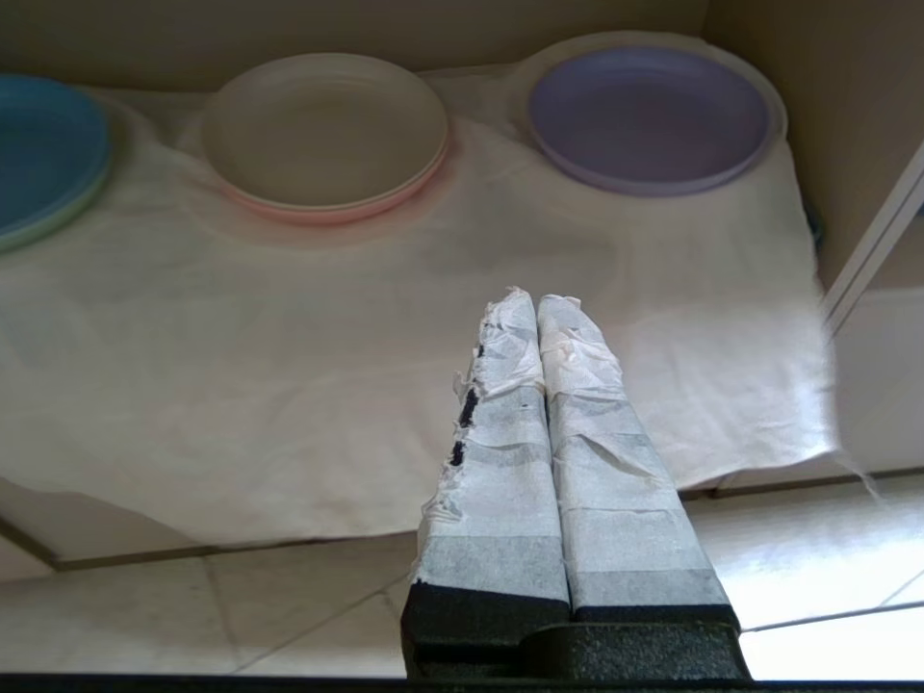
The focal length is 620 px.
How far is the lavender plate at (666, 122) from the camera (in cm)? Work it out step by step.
True size ≈ 20.0 cm
Endpoints: (530, 122), (770, 122)
Size in the image = 770 - 530 = 240 px
Depth = focal length * true size / size in the image = 620 * 20.0 / 240 = 51.7 cm
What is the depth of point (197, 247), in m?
0.465
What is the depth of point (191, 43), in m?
0.632
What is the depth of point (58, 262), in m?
0.456
